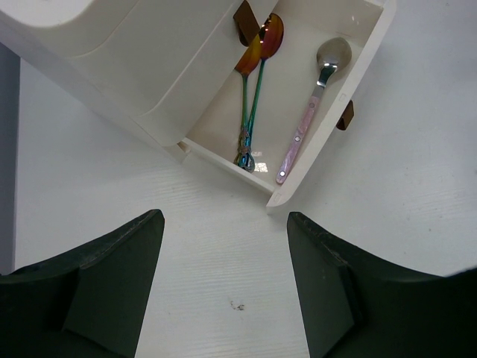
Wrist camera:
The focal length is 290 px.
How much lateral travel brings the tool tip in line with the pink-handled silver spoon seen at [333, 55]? For the pink-handled silver spoon seen at [333, 55]: 0.126 m right.
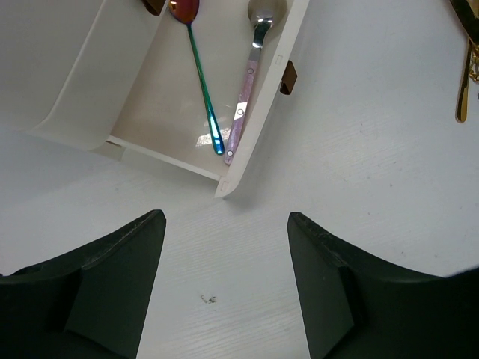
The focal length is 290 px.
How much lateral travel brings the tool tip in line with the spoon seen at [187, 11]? For the spoon seen at [187, 11]: 0.051 m left.
